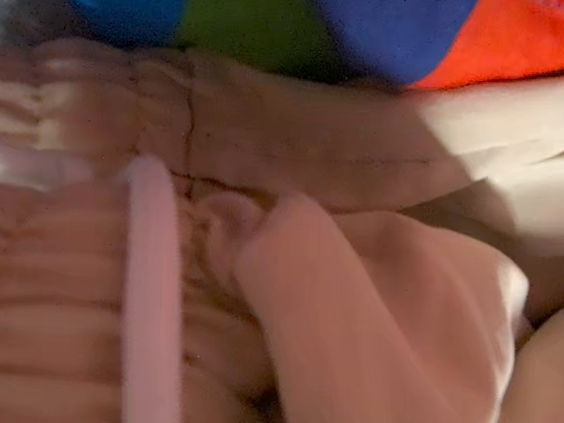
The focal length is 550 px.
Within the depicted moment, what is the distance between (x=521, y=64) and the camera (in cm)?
10.0

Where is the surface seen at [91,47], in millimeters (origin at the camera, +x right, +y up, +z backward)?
(-38, 31, -112)

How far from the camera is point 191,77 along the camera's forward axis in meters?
0.111

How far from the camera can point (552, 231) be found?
0.153 metres

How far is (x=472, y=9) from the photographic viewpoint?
0.279 ft

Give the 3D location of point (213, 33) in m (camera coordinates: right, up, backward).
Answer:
(-0.013, 0.032, -0.104)

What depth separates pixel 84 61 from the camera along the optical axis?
0.110 metres

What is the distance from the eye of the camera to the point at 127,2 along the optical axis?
9.9 cm

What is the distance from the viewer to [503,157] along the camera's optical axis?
0.385 ft

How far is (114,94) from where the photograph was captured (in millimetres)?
108

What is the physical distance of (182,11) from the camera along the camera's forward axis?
10.0 centimetres

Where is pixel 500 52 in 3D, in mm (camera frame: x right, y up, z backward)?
(40, 27, -95)
